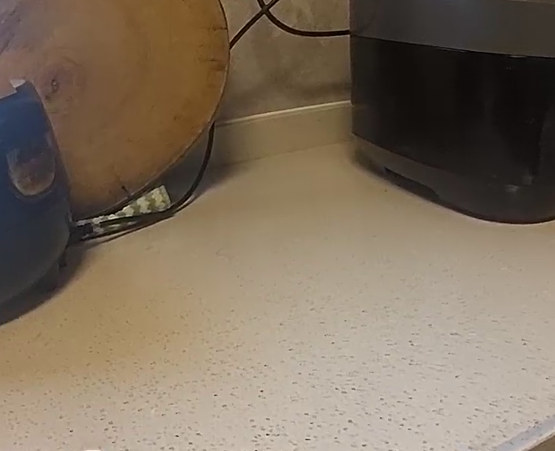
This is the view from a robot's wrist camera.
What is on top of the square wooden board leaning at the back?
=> The wooden board is round, not square, and nothing is seen resting on it.
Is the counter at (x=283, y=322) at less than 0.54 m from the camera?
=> yep
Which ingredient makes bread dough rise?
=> Yeast
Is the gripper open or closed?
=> Can't tell, it isn't clearly visible
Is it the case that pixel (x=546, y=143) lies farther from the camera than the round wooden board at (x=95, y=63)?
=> nope
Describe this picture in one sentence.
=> A pale speckled counter with a round wooden board leaning at the back left, a dark blue object at the left edge, and a large dark appliance on the right.
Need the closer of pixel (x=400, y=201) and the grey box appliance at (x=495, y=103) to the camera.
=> the grey box appliance at (x=495, y=103)
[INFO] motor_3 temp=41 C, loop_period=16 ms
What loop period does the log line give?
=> 16 ms
